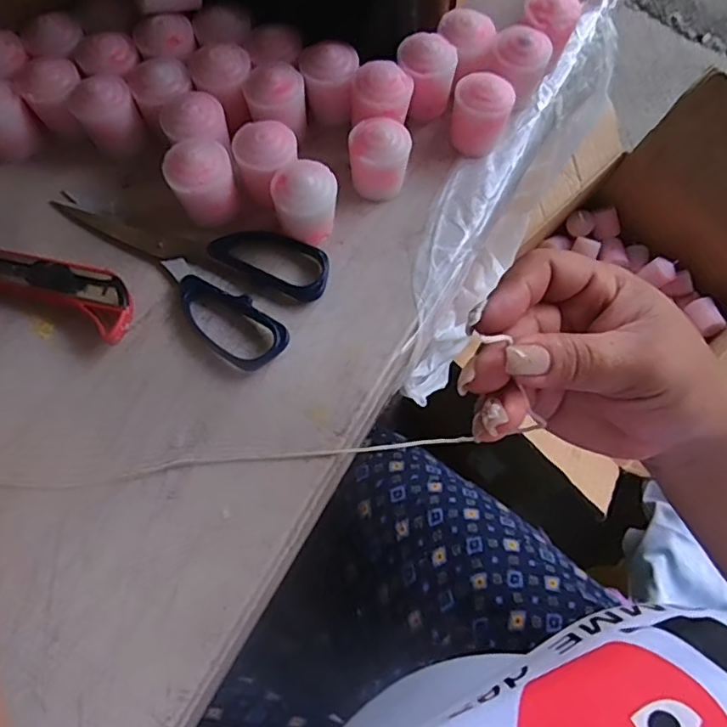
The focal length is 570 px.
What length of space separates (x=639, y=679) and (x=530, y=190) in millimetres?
459

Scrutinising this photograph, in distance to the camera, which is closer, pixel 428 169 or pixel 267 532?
pixel 267 532

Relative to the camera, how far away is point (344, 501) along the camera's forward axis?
0.480 m

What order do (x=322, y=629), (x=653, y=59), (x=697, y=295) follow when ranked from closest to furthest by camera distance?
(x=322, y=629)
(x=697, y=295)
(x=653, y=59)

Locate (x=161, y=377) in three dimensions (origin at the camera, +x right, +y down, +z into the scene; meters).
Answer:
(-0.117, 0.008, 0.331)

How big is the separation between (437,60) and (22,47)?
0.882ft

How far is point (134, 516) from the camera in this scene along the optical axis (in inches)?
11.92

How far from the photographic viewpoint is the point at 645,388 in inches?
8.45

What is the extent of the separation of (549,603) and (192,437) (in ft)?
0.881

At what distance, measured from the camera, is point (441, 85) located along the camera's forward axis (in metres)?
0.374

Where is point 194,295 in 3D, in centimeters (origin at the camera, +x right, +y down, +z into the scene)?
(-10.0, -4.0, 33.9)

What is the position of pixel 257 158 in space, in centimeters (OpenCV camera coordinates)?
(-6.2, -12.1, 33.7)

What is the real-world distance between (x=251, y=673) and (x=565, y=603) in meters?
0.264

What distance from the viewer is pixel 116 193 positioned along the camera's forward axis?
375 millimetres

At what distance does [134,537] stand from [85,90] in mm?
269

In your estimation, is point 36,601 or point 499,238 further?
point 499,238

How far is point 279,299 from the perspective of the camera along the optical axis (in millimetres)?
348

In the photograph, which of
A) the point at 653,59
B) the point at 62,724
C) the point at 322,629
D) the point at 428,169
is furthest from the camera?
the point at 653,59

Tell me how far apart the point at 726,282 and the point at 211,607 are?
2.564 feet

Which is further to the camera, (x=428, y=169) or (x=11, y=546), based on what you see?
(x=428, y=169)

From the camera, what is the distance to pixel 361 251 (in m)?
0.364

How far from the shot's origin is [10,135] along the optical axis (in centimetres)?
36.8

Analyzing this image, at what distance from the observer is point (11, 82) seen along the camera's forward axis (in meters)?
0.359
